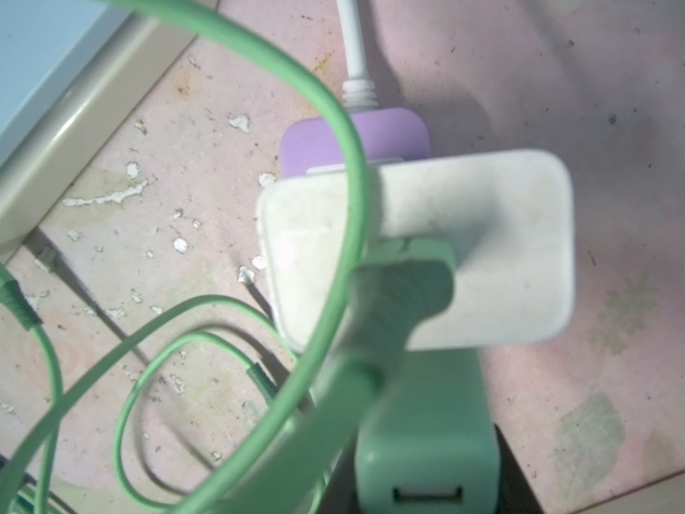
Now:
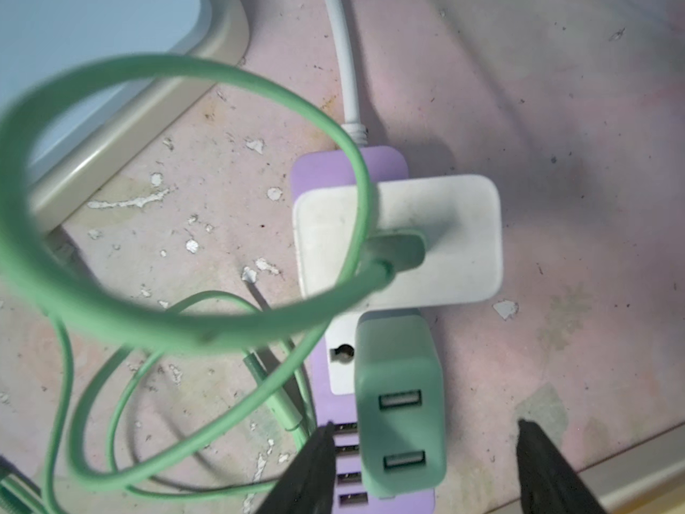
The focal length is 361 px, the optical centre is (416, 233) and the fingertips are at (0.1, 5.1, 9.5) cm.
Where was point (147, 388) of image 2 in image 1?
[150, 399]
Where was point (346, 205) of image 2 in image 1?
[333, 202]
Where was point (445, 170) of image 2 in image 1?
[473, 141]
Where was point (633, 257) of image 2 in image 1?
out of view
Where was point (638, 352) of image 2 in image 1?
out of view
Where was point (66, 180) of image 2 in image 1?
[24, 178]
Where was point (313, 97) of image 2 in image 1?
[303, 57]
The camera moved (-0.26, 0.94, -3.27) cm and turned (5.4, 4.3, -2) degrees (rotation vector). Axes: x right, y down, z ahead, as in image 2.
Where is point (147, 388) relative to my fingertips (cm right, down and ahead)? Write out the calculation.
Match in image 1: (150, 399)
Lens distortion: small
With the camera's turn undone = (150, 399) rotated by (-5.4, -4.3, 2) degrees = (83, 444)
Shift in x = 83 - 147 = -64 px
Pixels from centre = 83 - 416 = -333 px
Depth = (focal length * move right - pixels from centre * move ahead) / shift = (361 * (-0.26) - (-333) * (-3.27)) / (-64) = (-93.86 - 1088.91) / (-64) = -1182.77 / (-64) = 18.5 cm
Right of the camera: about -13.9 cm
Down from the camera: about 7.4 cm
From the fingertips = (right, down, depth) - fingertips = (-13.9, 7.4, 18.5) - (0.1, 5.1, 9.5) = (-14.0, 2.3, 9.0) cm
Between the fingers? no
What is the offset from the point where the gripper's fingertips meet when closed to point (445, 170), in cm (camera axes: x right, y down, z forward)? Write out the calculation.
Match in image 1: (473, 141)
Lens distortion: small
With the camera's turn undone = (473, 141) rotated by (-5.4, -4.3, 2) degrees = (447, 179)
Shift in y = 179 - 170 = 9 px, too small to triangulate
Depth by eye: about 18.1 cm
Right of the camera: about 1.4 cm
Down from the camera: about -2.9 cm
From the fingertips = (right, down, depth) - fingertips = (1.4, -2.9, 18.1) - (0.1, 5.1, 9.5) = (1.3, -8.0, 8.6) cm
Between the fingers? no
